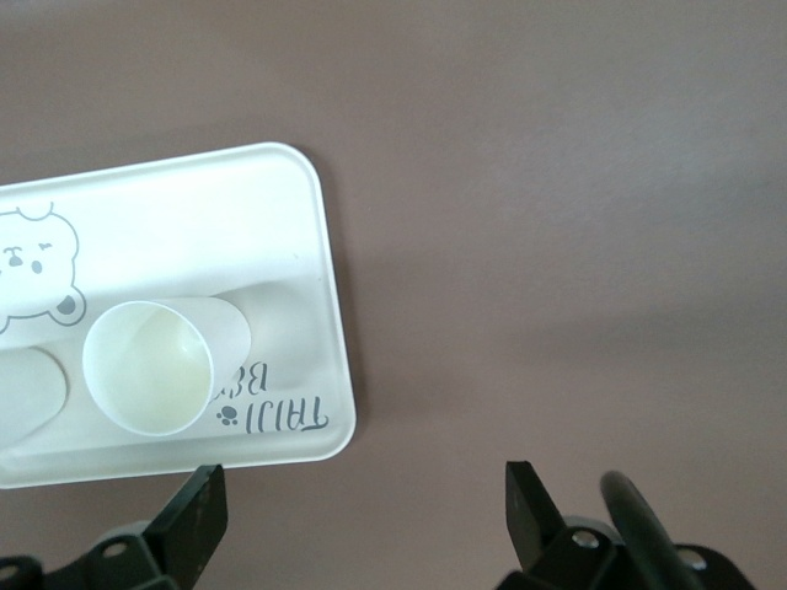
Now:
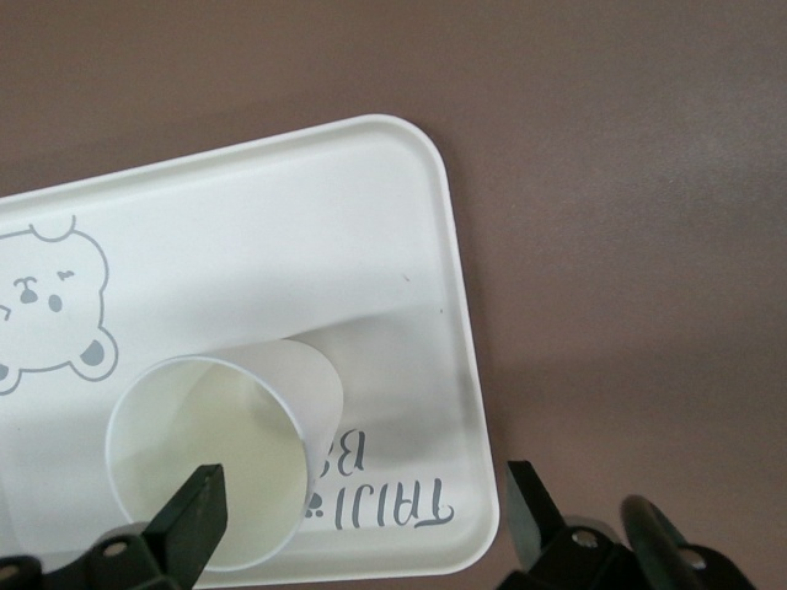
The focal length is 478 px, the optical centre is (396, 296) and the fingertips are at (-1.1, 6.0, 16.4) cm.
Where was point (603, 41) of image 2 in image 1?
[433, 97]
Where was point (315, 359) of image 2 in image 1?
[231, 312]
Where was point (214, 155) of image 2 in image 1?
[159, 164]
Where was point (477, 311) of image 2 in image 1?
[344, 281]
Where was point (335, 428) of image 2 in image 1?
[243, 359]
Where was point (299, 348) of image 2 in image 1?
[220, 303]
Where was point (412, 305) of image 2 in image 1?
[300, 274]
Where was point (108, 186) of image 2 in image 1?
[79, 182]
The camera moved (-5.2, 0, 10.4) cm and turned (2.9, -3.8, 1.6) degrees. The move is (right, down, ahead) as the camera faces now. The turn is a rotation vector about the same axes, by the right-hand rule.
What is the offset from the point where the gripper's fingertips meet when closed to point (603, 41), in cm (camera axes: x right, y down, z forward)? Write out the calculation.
In image 1: (433, 97)
Lens distortion: small
Without the rotation = (433, 97) rotated by (-2.9, 3.8, -1.6) degrees = (459, 122)
Parallax in x = 459 - 603 = -144 px
Pixels from centre = 459 - 396 = 63 px
Depth = (focal length * move right - pixels from centre * move ahead) / parallax = (478 * (-5.2) - 63 * 10.4) / (-144) = (-2485.6 - 655.2) / (-144) = -3140.8 / (-144) = 21.8 cm
Right of the camera ~ 9.6 cm
Down from the camera ~ -11.8 cm
From the fingertips = (right, down, depth) - fingertips = (9.6, -11.8, 21.8) - (-1.1, 6.0, 16.4) = (10.7, -17.8, 5.4) cm
Would the fingertips close on that exact spot? no
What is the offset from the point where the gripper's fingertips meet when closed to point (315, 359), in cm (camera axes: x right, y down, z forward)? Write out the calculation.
In image 1: (231, 312)
Lens distortion: small
Without the rotation = (231, 312) rotated by (-2.9, 3.8, -1.6) degrees = (266, 340)
Parallax in x = 266 - 315 = -49 px
Pixels from centre = 266 - 396 = -130 px
Depth = (focal length * move right - pixels from centre * move ahead) / parallax = (478 * (-5.2) - (-130) * 10.4) / (-49) = (-2485.6 - (-1352)) / (-49) = -1133.6 / (-49) = 23.1 cm
Right of the camera = (x - centre x) * depth / focal length = (315 - 396) * 23.1 / 478 = -3.9 cm
Down from the camera = (y - centre y) * depth / focal length = (359 - 296) * 23.1 / 478 = 3.0 cm
From the fingertips = (right, down, depth) - fingertips = (-3.9, 3.0, 23.1) - (-1.1, 6.0, 16.4) = (-2.8, -3.0, 6.7) cm
Would the fingertips close on that exact spot? no
